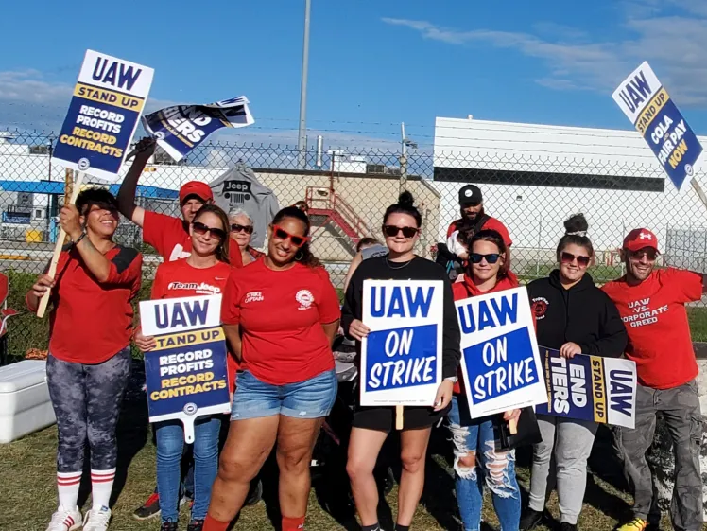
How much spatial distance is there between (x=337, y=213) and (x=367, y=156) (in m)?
14.5

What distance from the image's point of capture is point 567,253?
14.5ft

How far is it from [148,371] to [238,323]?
69 cm

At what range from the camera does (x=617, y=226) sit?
86.5 feet

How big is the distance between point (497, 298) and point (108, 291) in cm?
226

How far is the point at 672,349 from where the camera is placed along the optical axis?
4540 millimetres

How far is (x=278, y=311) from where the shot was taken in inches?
158

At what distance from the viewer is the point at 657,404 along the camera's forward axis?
4562mm

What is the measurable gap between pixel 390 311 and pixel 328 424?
57.8 inches

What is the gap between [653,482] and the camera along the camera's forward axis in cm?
498

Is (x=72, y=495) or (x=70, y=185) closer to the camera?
(x=72, y=495)

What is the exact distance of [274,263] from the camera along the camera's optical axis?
4127 millimetres

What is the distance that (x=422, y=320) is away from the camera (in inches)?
161

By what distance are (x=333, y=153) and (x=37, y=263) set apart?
1184cm

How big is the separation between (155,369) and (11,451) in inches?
99.0

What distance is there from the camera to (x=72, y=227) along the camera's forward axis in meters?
4.16

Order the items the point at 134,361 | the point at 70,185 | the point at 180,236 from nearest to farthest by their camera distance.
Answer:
the point at 180,236 → the point at 70,185 → the point at 134,361

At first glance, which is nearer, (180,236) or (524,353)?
(524,353)

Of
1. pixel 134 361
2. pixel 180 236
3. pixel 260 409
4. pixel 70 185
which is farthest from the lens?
pixel 134 361

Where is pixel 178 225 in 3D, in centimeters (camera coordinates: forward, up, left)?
(515, 27, 119)

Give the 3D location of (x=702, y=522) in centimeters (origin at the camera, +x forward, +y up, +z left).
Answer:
(464, -160, -218)

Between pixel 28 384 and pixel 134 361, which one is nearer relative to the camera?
pixel 28 384

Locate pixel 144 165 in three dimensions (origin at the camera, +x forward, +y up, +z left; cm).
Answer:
(522, 69, 143)
